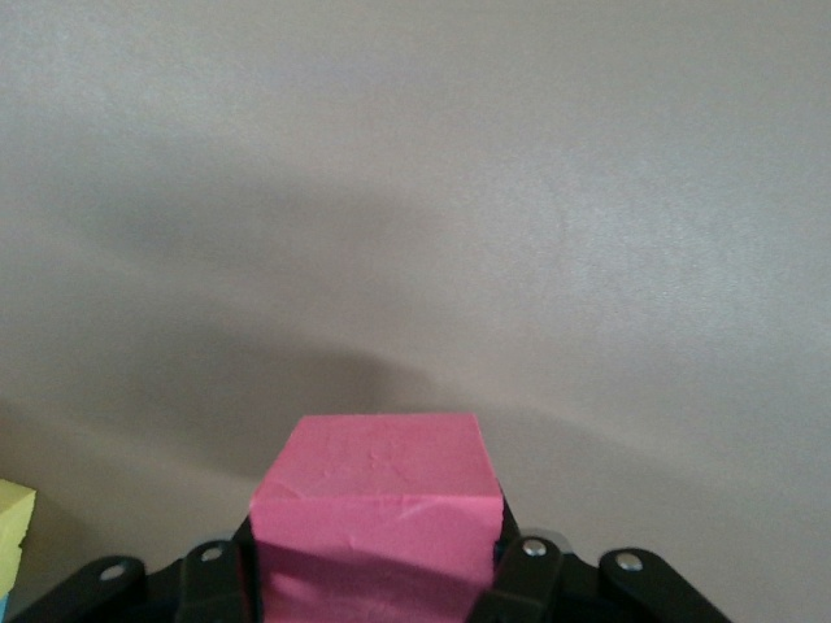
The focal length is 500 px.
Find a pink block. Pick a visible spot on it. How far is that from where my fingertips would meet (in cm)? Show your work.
Where the fingertips would meet: at (385, 496), depth ≈ 16.4 cm
Pink block: at (377, 509), depth ≈ 11.0 cm
Forward = object depth - fingertip depth = 11.0 - 16.4 = -5.4 cm
Right of the fingertips ≈ 0.2 cm
Down from the fingertips ≈ -1.7 cm
Distance = sqrt(forward^2 + right^2 + down^2) = sqrt((-5.4)^2 + 0.2^2 + (-1.7)^2) = 5.7 cm
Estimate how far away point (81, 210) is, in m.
0.216
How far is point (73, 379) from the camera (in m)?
0.230
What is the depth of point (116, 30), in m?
0.203
